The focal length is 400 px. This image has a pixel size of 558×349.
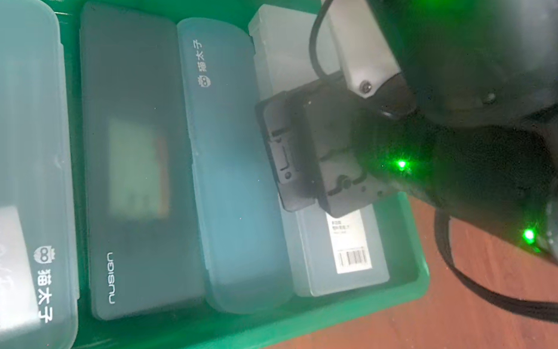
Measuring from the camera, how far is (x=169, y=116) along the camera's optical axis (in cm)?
27.3

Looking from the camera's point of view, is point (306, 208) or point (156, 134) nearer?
point (156, 134)

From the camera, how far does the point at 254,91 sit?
327 millimetres

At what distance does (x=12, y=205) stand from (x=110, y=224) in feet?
0.180

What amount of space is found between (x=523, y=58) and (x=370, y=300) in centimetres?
19.4

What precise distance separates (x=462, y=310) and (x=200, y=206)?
1.011 feet

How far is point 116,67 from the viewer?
259 millimetres

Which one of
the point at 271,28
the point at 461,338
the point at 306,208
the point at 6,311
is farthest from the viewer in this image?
the point at 461,338

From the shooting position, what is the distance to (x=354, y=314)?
0.274 m

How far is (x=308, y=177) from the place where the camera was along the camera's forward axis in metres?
0.241

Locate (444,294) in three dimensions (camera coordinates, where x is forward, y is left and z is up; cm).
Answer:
(42.8, -16.0, -11.2)

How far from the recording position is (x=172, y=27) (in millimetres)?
293

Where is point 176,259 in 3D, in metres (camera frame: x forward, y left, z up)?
(0.248, 0.066, -0.050)

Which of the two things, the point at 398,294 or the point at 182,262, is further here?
the point at 398,294

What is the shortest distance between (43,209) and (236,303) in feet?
0.441

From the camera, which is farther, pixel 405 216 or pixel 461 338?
pixel 461 338

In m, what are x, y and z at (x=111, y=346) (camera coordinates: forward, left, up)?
(0.221, 0.097, -0.093)

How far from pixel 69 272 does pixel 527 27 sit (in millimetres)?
229

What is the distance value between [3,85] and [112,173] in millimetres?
81

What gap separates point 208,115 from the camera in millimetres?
296

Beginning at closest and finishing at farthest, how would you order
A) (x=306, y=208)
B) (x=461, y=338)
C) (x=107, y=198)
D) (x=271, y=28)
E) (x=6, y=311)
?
(x=6, y=311) < (x=107, y=198) < (x=306, y=208) < (x=271, y=28) < (x=461, y=338)

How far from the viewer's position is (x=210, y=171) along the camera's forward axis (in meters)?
0.284

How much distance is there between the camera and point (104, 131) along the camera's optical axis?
24.4 centimetres
